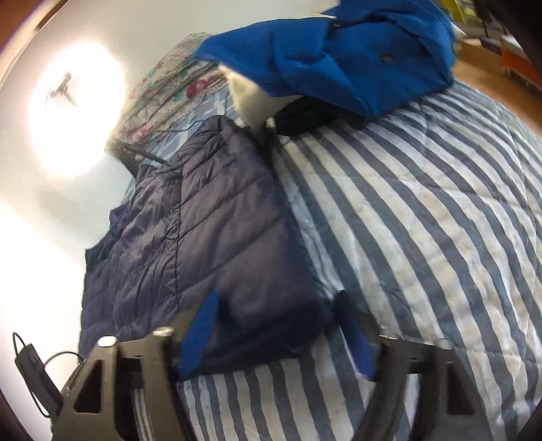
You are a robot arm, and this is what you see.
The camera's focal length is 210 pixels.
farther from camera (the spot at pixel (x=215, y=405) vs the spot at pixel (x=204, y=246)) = the spot at pixel (x=204, y=246)
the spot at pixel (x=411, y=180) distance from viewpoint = 5.0 inches
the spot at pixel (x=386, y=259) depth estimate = 4.5 inches
